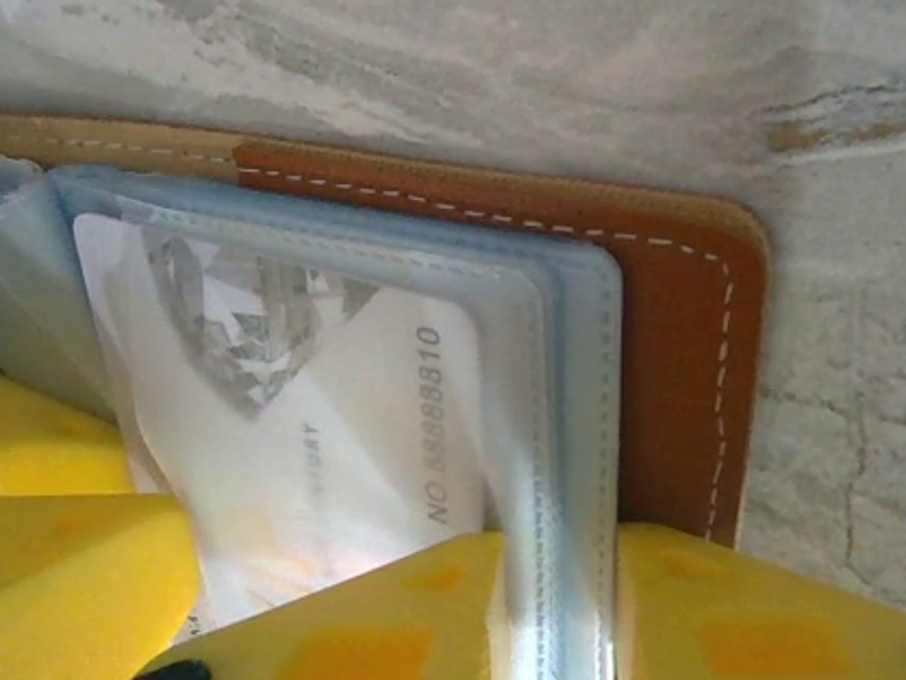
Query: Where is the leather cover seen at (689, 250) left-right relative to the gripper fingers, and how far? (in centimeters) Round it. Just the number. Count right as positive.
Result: 1
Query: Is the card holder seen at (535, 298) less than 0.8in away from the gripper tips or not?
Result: nope
